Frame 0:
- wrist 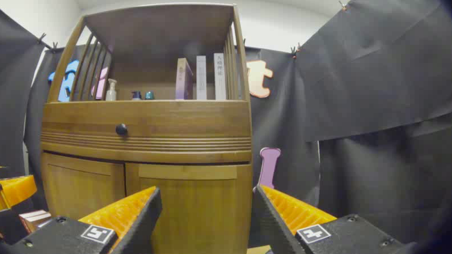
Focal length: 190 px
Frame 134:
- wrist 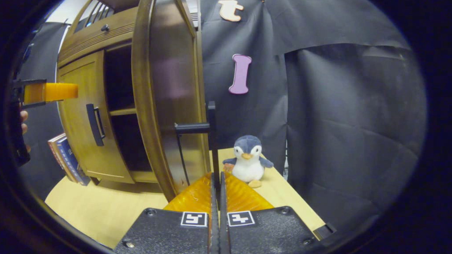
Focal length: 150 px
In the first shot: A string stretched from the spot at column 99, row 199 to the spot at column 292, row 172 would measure 998 mm.
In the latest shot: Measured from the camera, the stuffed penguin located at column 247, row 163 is 498 mm away.
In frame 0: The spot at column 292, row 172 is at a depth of 1024 mm.
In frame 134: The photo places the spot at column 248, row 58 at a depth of 885 mm.
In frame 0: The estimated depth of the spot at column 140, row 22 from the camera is 542 mm.
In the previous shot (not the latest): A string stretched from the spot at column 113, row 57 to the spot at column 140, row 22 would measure 308 mm.
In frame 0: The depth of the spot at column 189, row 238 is 330 mm.
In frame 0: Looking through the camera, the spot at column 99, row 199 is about 304 mm away.
